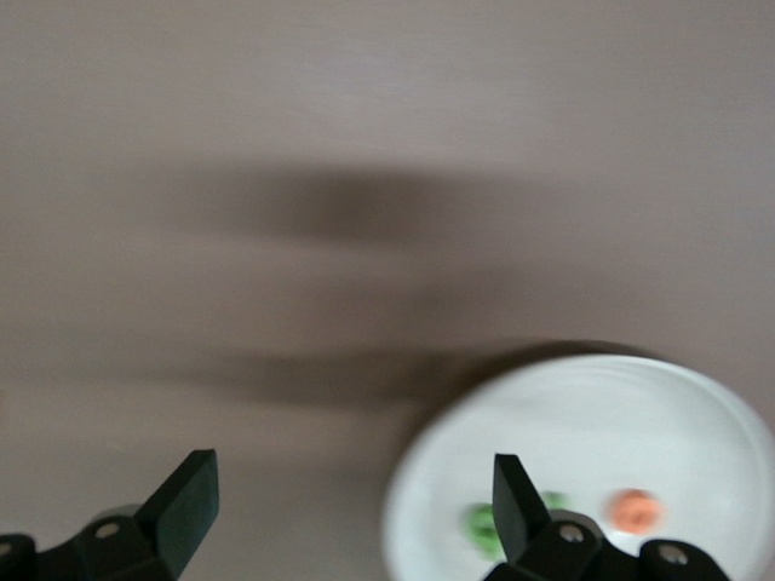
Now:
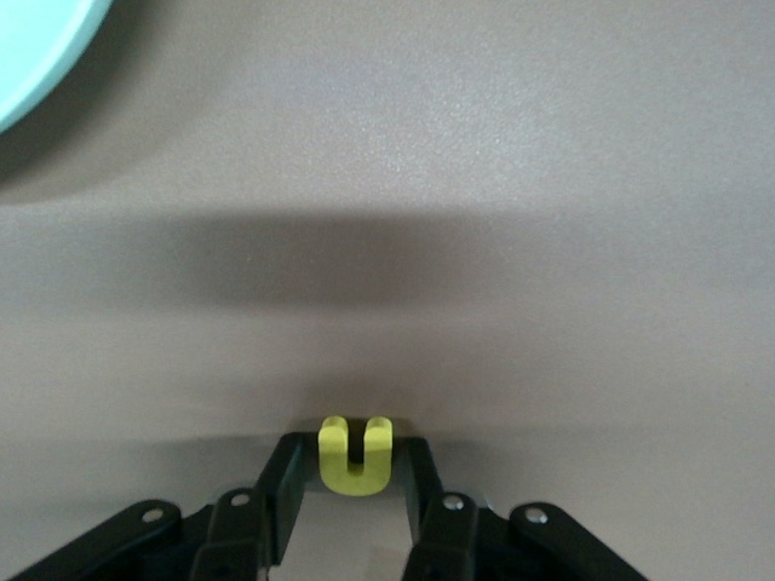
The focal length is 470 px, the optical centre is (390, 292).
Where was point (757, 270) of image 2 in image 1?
[170, 212]
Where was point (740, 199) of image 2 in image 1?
[152, 163]
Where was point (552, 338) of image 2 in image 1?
[42, 243]
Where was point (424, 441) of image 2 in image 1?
on the gripper
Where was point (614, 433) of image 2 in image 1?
[94, 312]
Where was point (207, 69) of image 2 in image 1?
out of view
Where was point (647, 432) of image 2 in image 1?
[116, 314]
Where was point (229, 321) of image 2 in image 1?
out of view
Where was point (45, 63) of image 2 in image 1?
out of view
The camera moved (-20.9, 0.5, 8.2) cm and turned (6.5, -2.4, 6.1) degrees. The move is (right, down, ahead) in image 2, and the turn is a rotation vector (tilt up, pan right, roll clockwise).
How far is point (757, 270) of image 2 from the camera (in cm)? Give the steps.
Same point in image 1: (170, 212)
Lens distortion: small
Without the rotation = (170, 212) rotated by (-6.5, 2.4, -6.1) degrees = (191, 289)
Disparity in x = 191 - 757 = -566 px
Pixels from centre = 191 - 390 = -199 px
Depth = (focal length * move right - pixels from centre * move ahead) / disparity = (470 * (-20.9) - (-199) * 8.2) / (-566) = (-9823 - (-1631.8)) / (-566) = -8191.2 / (-566) = 14.5 cm
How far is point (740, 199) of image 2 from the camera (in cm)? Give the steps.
Same point in image 1: (152, 163)
Lens distortion: small
Without the rotation = (152, 163) rotated by (-6.5, 2.4, -6.1) degrees = (172, 244)
Disparity in x = 172 - 740 = -568 px
Pixels from centre = 172 - 390 = -218 px
Depth = (focal length * move right - pixels from centre * move ahead) / disparity = (470 * (-20.9) - (-218) * 8.2) / (-568) = (-9823 - (-1787.6)) / (-568) = -8035.4 / (-568) = 14.1 cm
